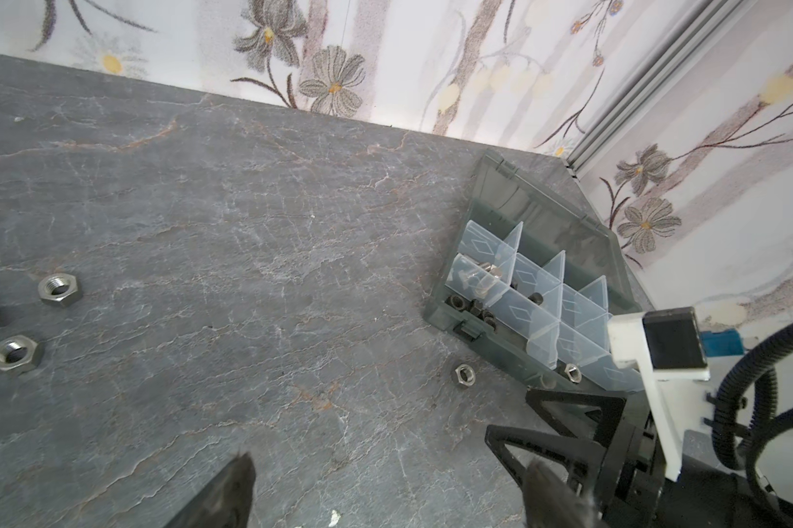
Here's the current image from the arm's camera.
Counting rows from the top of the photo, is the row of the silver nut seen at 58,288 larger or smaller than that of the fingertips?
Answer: smaller
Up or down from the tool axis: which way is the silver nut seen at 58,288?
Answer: down
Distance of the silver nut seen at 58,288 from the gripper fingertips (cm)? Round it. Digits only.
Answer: 33
